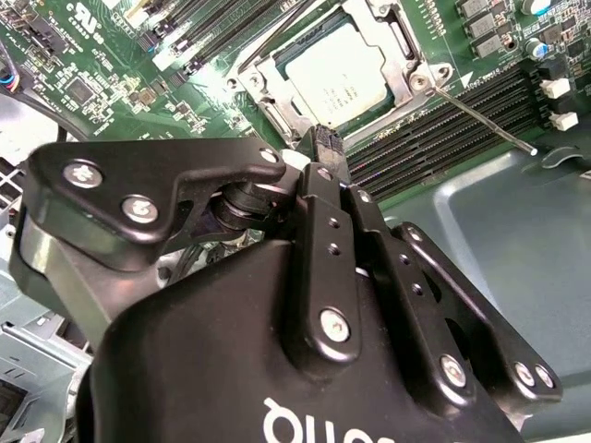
How far away from the viewer does pixel x=118, y=368 sit? I need it in mm. Answer: 54 millimetres
nearer the camera? pixel x=451, y=382 or pixel x=346, y=167 Answer: pixel x=451, y=382
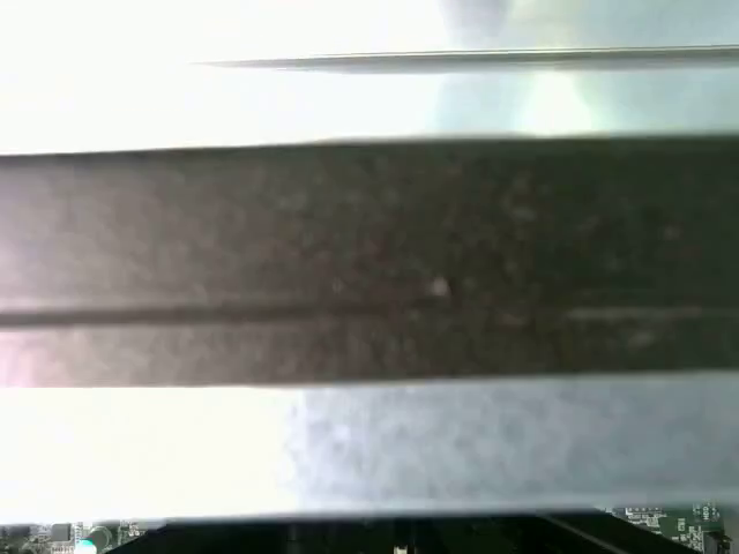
How far away from the viewer does pixel x=700, y=519 sit? I need it in mm. Answer: 169 millimetres
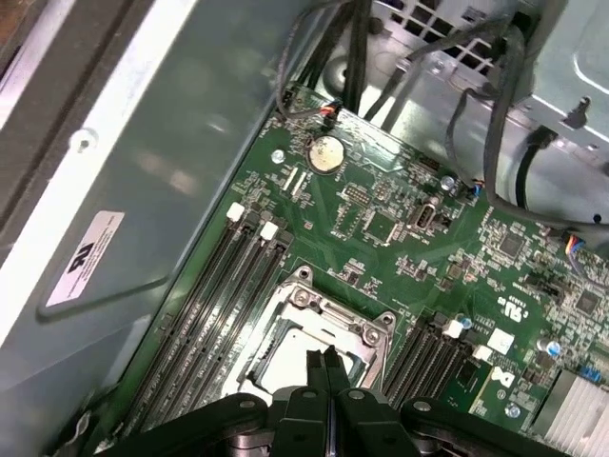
How far away from the viewer does pixel x=222, y=339 sit? I need it in mm. Answer: 216 millimetres
